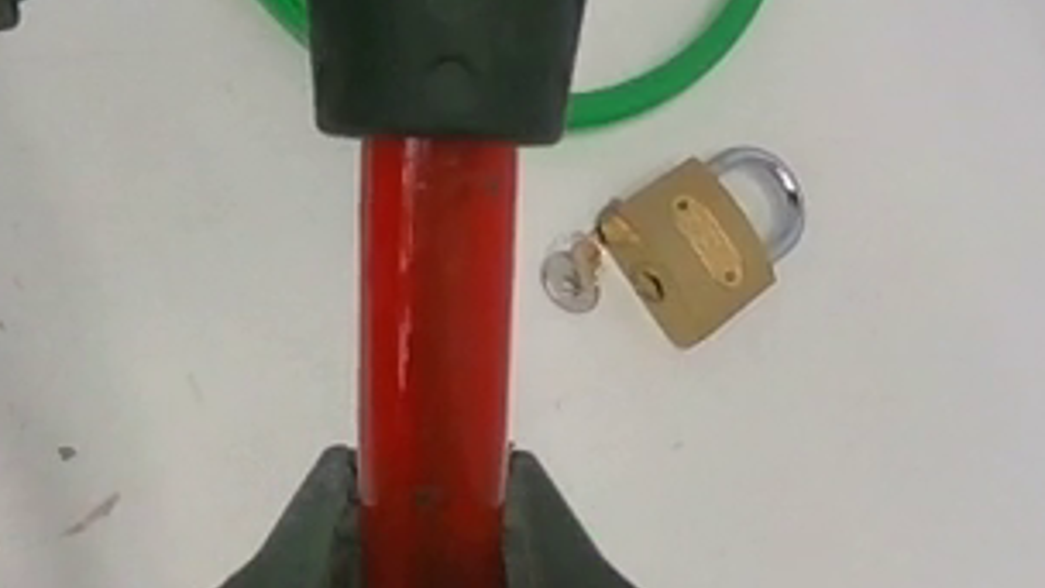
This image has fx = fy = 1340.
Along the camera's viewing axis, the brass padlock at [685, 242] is 40.4 cm out.
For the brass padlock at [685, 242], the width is 4.7 cm.
